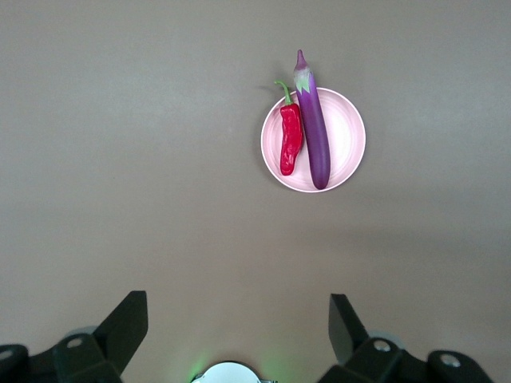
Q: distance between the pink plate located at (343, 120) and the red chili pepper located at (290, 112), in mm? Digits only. 110
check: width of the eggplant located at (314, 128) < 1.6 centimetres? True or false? false
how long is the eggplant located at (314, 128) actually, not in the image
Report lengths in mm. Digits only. 254
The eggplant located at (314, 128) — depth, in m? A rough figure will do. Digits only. 0.56
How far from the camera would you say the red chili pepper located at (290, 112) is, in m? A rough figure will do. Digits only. 0.57
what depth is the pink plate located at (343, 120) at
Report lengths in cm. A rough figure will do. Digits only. 60
